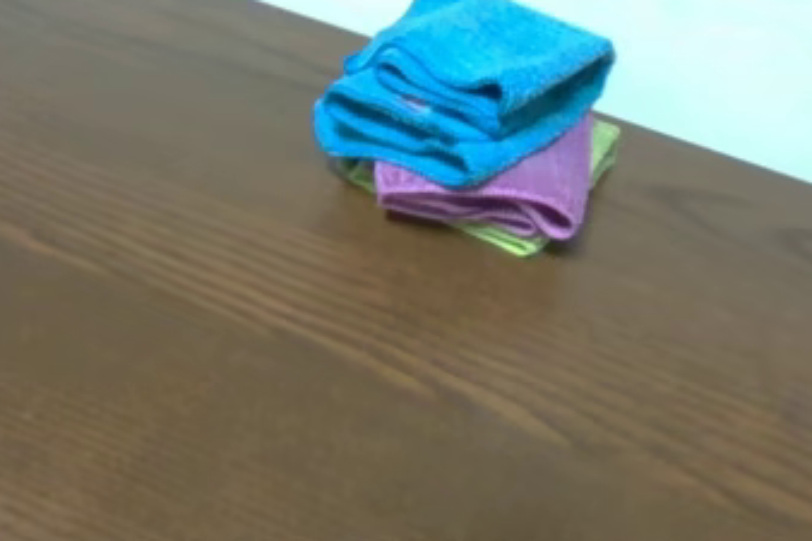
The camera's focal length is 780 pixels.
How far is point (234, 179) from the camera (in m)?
0.424
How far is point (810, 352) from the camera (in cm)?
41.9
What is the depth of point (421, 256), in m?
0.407
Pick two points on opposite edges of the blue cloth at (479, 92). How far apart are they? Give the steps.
True size ≈ 12.9 cm
Edge pixels: (351, 57), (578, 120)
Apparent size = √((578 − 351)² + (120 − 57)²) = 236 px
